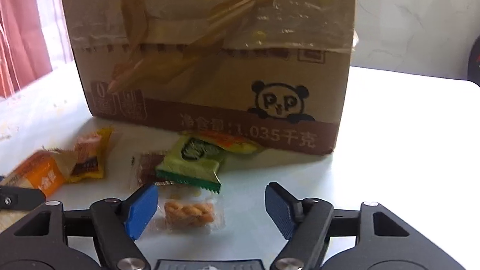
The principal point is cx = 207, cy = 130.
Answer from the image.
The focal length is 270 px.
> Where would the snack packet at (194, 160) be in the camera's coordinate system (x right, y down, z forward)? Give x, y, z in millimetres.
(-11, 30, 204)
